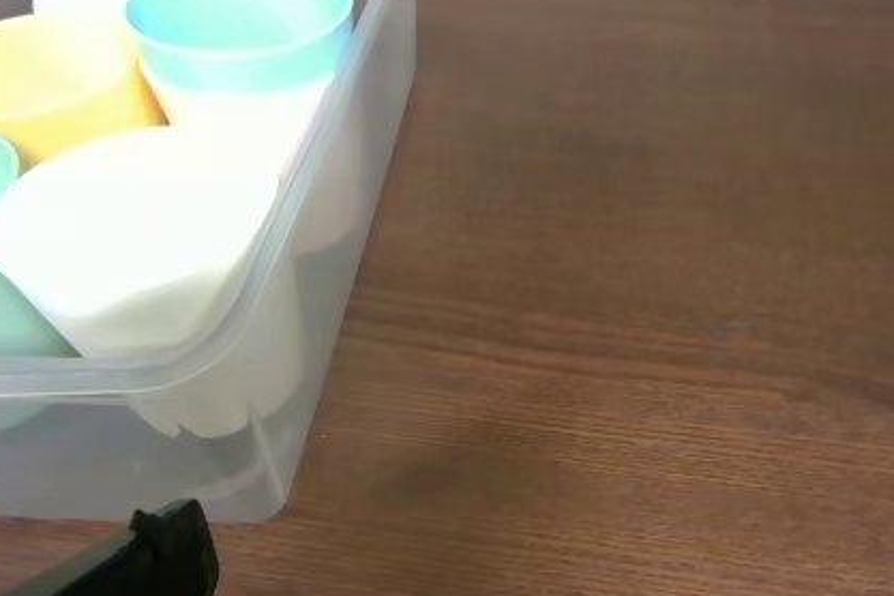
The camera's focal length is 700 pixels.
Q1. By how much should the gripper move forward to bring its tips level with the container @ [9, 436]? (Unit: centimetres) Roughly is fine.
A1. Something like 8cm.

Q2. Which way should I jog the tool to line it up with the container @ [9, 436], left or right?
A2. Left.

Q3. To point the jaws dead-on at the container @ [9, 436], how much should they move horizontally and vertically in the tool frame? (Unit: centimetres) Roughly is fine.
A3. Move the gripper 15cm left and 4cm down.

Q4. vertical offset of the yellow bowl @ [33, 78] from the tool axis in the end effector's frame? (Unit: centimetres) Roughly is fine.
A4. The gripper should go 3cm up.

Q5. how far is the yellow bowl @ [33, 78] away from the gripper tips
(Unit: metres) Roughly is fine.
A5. It's 0.29m.

